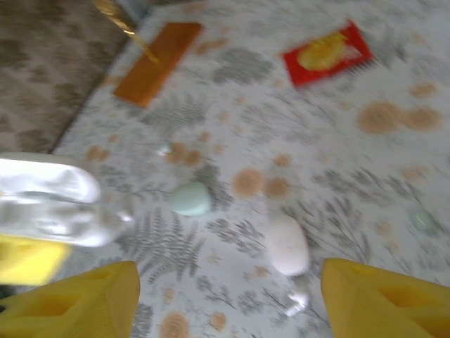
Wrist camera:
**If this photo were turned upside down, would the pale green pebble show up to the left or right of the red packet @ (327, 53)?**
right

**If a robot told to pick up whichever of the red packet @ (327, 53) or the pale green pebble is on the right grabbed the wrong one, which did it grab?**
the pale green pebble

